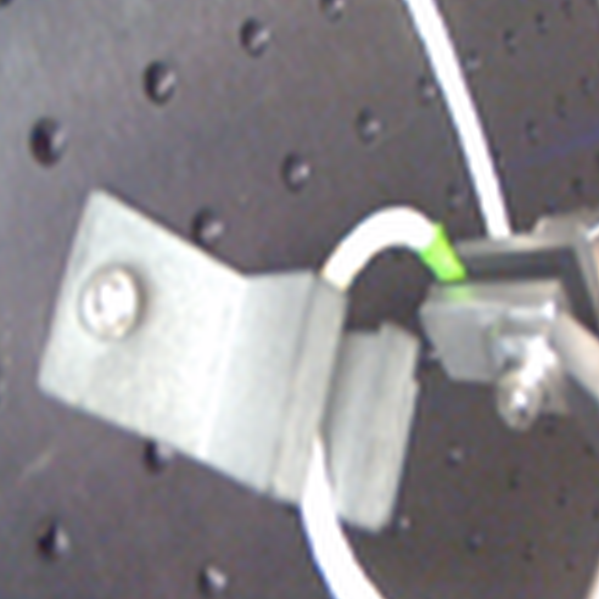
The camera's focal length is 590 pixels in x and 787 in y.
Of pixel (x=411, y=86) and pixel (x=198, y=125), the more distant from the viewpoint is pixel (x=411, y=86).
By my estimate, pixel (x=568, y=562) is 20.6 cm from the camera.
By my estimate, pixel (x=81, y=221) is 10.4 cm from the camera.
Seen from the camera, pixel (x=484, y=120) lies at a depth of 17.3 cm.
